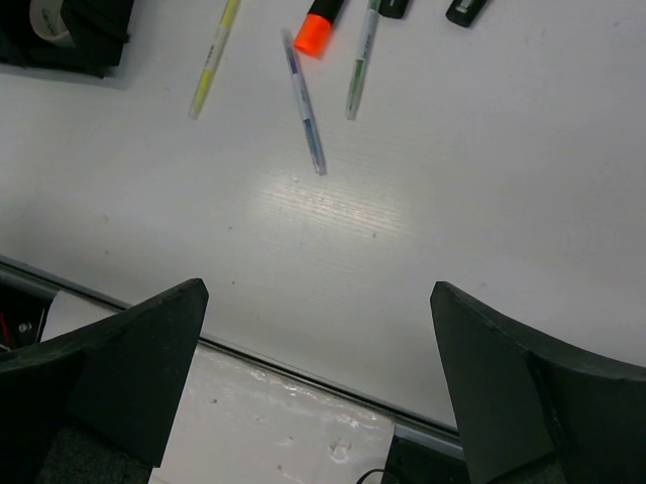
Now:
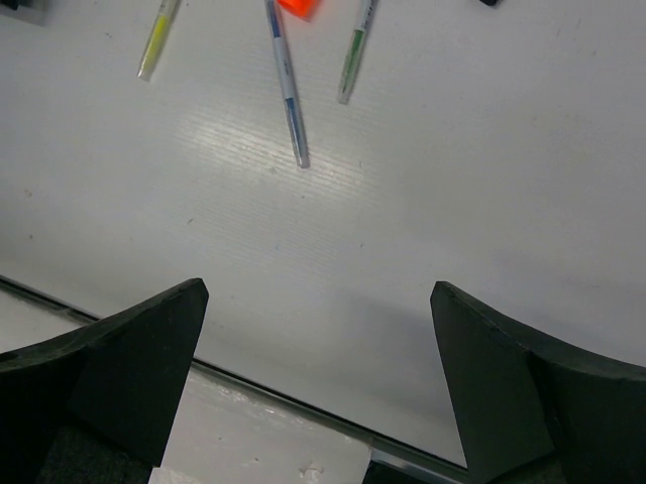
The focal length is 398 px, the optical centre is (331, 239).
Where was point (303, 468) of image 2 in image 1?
[333, 445]
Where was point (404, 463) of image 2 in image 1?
[425, 437]
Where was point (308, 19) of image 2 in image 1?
[319, 57]
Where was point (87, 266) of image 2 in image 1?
[148, 274]
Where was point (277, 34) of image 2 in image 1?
[294, 71]
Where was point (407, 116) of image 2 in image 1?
[404, 124]
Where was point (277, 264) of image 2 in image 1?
[302, 259]
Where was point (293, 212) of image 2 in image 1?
[314, 213]
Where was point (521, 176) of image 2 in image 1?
[508, 163]
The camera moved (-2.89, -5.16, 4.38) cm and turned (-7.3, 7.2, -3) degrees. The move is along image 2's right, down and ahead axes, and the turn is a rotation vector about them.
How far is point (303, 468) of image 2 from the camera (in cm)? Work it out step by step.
In image 1: (333, 445)
Lens distortion: small
Corrected for the turn = (333, 445) rotated by (7.3, -7.2, 3) degrees = (275, 384)
Disparity in y = 384 − 468 = -84 px
Pixels from centre = 384 − 239 = 145 px
Depth = (focal length × move down − pixels from centre × move ahead) ÷ disparity = (398 × (-5.16) − 145 × 4.38) ÷ (-84) = (-2053.68 − 635.1) ÷ (-84) = -2688.78 ÷ (-84) = 32.0 cm
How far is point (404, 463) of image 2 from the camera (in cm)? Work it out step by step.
In image 1: (425, 437)
Lens distortion: small
Corrected for the turn = (425, 437) rotated by (7.3, -7.2, 3) degrees = (362, 377)
Disparity in y = 377 − 463 = -86 px
Pixels from centre = 377 − 239 = 138 px
Depth = (focal length × move down − pixels from centre × move ahead) ÷ disparity = (398 × (-5.16) − 138 × 4.38) ÷ (-86) = (-2053.68 − 604.44) ÷ (-86) = -2658.12 ÷ (-86) = 30.9 cm
